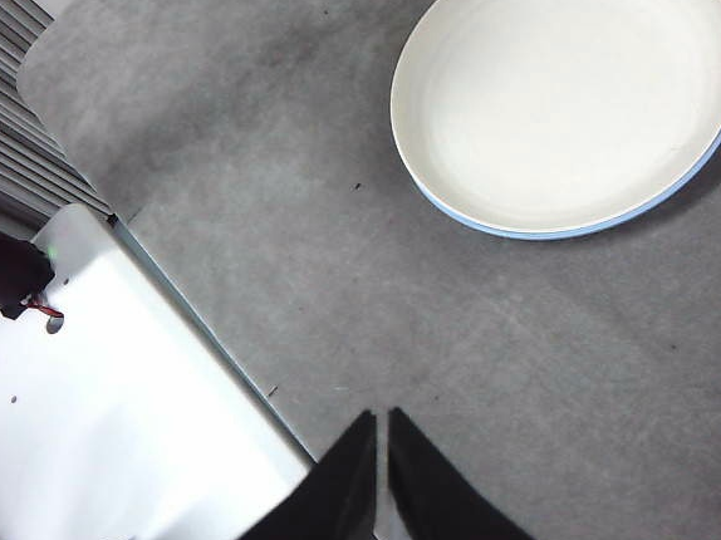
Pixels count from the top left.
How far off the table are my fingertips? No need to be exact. Around 8 in.
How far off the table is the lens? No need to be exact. Around 13 in.
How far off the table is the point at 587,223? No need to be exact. Around 1 in.
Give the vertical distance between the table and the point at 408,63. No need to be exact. Around 1 in.
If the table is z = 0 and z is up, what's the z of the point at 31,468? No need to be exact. Around 0 in.
